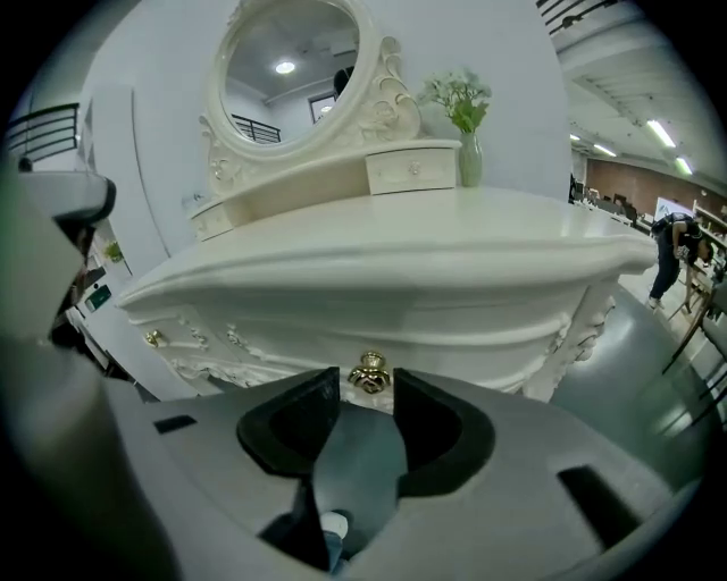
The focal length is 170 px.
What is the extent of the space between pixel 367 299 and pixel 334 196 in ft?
1.30

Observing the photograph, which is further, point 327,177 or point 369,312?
point 327,177

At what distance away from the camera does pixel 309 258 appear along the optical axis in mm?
73

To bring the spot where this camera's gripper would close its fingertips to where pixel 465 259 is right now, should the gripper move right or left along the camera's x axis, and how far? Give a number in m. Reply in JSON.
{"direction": "right", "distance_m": 0.042}

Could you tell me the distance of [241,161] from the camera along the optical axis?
36.7 cm

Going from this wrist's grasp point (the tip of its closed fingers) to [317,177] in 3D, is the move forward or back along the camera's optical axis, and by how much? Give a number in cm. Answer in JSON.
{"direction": "forward", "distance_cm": 25.1}

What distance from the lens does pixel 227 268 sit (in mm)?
89

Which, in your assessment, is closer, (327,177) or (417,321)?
(417,321)

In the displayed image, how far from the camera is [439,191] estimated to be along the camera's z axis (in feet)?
0.88

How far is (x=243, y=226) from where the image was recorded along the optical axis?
1.266 ft

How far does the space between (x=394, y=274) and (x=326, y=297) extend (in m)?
0.04

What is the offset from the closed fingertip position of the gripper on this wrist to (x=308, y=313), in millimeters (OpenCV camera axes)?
(-29, -35, -4)

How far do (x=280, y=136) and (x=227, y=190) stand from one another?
0.761 ft

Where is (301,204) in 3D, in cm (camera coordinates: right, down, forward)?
(-17.3, -21.7, 41.7)

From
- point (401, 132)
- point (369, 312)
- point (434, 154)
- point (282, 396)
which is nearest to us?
point (282, 396)

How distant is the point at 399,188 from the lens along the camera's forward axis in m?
0.30

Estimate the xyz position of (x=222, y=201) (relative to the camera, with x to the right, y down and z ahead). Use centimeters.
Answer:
(-36.5, -21.3, 33.0)

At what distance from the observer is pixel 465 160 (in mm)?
293

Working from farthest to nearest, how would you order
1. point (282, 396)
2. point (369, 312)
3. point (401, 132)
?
point (401, 132)
point (369, 312)
point (282, 396)

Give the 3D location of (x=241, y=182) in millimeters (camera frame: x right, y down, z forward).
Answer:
(-375, -312, 399)

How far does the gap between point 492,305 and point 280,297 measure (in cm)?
10.4

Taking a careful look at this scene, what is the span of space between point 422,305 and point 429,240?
28mm

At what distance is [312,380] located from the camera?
0.262ft

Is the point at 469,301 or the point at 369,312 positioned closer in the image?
the point at 469,301

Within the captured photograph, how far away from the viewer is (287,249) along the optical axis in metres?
0.08

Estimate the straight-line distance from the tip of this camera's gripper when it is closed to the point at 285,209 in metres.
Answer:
0.47

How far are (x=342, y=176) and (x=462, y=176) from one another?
0.899 ft
